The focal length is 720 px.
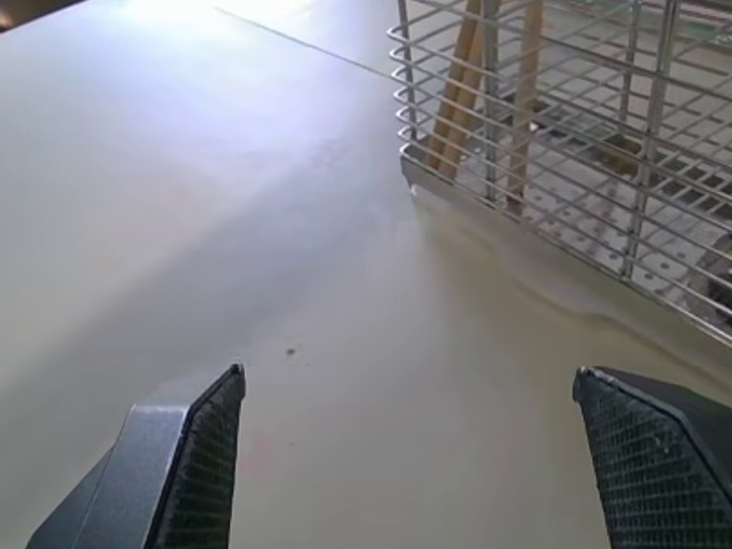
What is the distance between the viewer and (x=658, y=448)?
0.080m

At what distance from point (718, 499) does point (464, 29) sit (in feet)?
0.929

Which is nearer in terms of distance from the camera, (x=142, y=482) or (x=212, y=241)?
(x=142, y=482)

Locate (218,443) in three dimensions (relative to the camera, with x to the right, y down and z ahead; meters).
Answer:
(-0.017, 0.020, 0.081)

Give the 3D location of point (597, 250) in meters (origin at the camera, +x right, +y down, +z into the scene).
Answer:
(0.101, -0.010, 0.327)

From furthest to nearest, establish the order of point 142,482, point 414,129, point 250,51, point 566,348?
point 250,51 → point 414,129 → point 566,348 → point 142,482

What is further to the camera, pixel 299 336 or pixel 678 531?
pixel 299 336

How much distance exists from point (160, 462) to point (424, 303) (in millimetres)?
257

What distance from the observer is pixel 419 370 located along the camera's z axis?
290mm

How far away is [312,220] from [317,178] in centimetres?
4.1

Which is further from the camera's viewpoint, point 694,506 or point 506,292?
point 506,292

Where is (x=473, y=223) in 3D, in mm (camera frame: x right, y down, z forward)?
(52, -24, 361)

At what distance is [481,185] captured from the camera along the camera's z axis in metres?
0.372

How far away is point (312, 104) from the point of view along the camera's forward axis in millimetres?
486

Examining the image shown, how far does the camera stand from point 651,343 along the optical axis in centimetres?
28.5

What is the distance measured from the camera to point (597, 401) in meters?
0.100

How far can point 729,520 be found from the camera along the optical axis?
0.218 ft

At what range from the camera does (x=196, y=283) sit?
35.2cm

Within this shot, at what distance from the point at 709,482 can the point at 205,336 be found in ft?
0.896

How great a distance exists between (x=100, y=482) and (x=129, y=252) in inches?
12.98

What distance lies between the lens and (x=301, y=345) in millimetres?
310

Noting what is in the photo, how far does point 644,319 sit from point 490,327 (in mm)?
59

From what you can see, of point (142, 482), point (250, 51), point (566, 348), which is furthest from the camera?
point (250, 51)
